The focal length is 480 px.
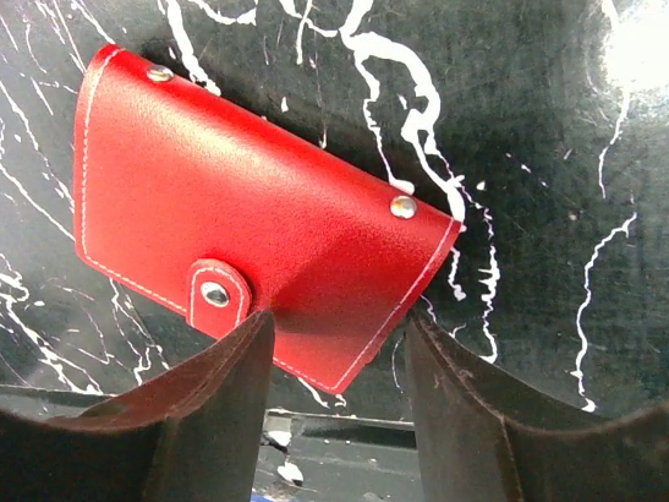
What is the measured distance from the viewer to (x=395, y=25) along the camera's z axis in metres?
0.111

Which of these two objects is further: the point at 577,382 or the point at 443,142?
the point at 577,382

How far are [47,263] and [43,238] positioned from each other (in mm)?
16

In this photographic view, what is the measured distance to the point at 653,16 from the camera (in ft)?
0.310

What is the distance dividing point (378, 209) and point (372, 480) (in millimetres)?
162

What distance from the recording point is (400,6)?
109mm

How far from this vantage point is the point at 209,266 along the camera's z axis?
0.144 meters

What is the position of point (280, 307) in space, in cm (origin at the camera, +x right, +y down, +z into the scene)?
(-1.7, 1.8, 14.9)

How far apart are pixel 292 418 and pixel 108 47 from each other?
167 mm

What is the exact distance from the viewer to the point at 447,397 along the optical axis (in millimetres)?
91

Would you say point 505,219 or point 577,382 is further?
point 577,382

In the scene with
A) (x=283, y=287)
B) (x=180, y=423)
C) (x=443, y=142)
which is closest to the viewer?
(x=180, y=423)

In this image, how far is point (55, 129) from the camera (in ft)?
0.538

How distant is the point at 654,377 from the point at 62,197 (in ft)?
0.696

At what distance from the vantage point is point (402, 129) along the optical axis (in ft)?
0.409

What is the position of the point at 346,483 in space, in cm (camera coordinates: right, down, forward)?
(0.6, 11.7, 23.8)

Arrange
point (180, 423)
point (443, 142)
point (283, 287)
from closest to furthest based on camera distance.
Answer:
point (180, 423) → point (443, 142) → point (283, 287)

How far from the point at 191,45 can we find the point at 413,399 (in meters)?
0.114

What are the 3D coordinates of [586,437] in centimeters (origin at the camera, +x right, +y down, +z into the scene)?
(2.2, 1.6, 4.1)

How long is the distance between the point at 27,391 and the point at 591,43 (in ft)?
1.115

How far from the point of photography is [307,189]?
0.124 metres

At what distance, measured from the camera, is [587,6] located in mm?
97

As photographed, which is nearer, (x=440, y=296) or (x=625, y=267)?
(x=625, y=267)
